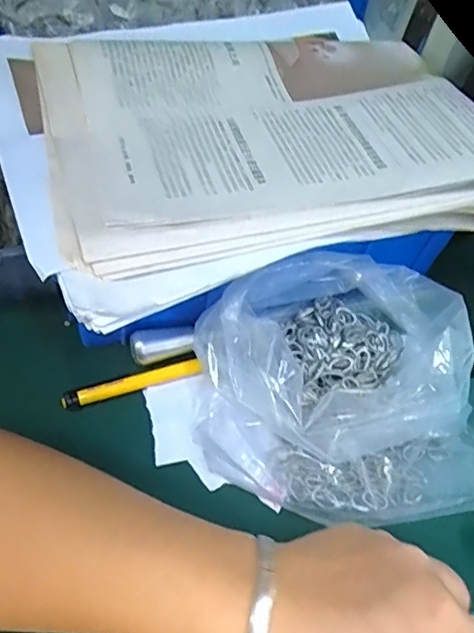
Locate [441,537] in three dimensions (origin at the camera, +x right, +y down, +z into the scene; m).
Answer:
(0.119, 0.128, 0.308)

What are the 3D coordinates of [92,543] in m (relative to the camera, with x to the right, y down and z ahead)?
(-0.057, 0.090, 0.219)

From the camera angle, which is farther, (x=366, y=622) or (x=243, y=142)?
(x=243, y=142)

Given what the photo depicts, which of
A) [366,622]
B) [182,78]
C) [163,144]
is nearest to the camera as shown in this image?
[366,622]

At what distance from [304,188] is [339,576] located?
195 mm

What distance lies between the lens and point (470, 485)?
12.96 inches

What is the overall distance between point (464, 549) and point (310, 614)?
0.14 m

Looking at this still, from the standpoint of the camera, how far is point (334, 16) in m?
0.43

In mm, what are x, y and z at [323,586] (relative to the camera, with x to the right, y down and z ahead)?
(35, 110, 218)

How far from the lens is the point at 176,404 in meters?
0.34

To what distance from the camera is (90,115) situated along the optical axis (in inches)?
12.60

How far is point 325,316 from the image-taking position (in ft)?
1.16

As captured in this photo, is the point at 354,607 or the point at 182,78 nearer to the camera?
the point at 354,607

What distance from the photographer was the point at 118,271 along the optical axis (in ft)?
0.86

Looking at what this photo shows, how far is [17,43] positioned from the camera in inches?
15.14

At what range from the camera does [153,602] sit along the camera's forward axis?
210 millimetres

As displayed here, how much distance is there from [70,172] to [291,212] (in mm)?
124

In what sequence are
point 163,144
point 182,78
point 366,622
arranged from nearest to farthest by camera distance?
point 366,622 < point 163,144 < point 182,78

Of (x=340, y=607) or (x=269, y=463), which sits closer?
(x=340, y=607)

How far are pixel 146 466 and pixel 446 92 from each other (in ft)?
1.03

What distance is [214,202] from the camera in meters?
0.28

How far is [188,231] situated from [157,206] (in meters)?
0.02

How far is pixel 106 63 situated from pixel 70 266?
0.16m
